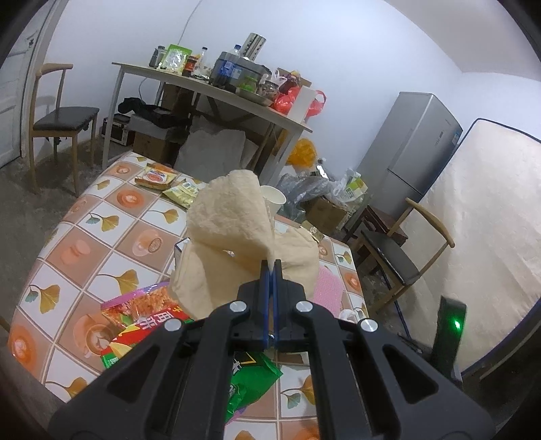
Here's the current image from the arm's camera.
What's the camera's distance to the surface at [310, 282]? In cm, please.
14.8 cm.
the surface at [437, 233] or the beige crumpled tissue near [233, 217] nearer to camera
The beige crumpled tissue near [233, 217].
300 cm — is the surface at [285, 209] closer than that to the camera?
Yes.
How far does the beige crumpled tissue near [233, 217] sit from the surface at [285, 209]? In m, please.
1.289 m.
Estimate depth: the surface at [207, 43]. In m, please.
1.634 m.
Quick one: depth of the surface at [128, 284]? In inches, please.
9.7 in.
